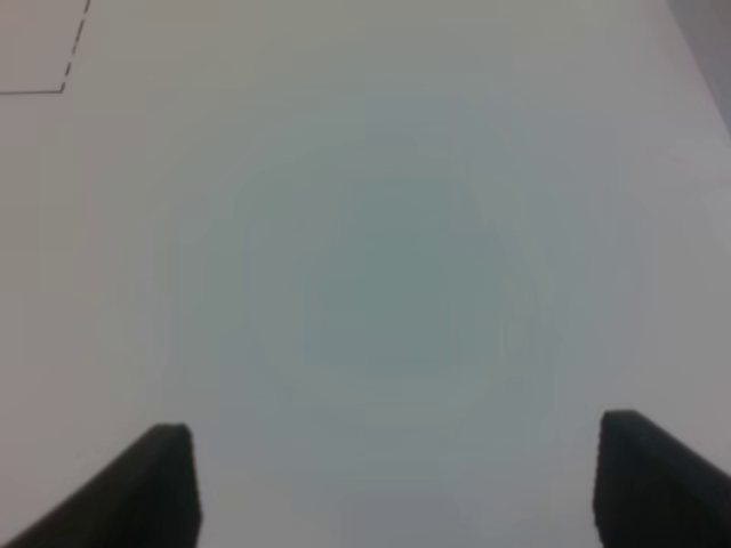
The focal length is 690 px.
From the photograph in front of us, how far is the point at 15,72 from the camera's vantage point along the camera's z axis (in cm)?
50.6

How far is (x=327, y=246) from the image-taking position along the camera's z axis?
434 millimetres

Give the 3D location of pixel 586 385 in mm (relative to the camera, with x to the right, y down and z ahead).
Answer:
(121, 61, 389)

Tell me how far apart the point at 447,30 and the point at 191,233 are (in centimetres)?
28.2

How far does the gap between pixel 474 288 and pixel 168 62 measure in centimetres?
29.0

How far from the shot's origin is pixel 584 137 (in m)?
0.506

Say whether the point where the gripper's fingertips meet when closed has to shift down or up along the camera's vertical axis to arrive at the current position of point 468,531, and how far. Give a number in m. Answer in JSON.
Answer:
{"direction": "down", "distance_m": 0.094}

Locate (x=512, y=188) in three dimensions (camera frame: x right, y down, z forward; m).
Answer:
(0.098, -0.058, 0.472)

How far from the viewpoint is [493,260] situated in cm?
43.5

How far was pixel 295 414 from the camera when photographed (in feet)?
1.205

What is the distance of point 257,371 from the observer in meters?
0.380

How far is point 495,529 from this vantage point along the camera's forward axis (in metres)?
0.339

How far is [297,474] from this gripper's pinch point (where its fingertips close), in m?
0.242

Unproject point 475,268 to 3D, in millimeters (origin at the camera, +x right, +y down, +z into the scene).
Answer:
(67, -4, 431)

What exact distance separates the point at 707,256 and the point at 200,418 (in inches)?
12.90

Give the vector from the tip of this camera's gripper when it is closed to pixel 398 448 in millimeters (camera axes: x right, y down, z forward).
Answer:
(13, 60, 240)

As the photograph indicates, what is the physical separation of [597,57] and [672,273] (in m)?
0.213

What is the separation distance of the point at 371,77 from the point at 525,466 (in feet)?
1.024

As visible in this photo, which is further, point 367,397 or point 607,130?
point 607,130

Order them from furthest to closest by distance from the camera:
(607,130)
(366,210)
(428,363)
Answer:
(607,130), (366,210), (428,363)

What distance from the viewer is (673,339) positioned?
1.346ft

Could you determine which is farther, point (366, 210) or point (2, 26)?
point (2, 26)

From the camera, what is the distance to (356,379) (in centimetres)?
38.1

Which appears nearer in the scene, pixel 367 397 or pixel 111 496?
pixel 111 496

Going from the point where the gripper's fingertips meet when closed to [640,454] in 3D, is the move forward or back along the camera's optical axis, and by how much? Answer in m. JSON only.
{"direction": "back", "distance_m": 0.019}

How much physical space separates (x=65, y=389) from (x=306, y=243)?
0.520ft

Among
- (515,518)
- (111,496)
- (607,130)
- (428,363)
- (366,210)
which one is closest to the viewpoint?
(111,496)
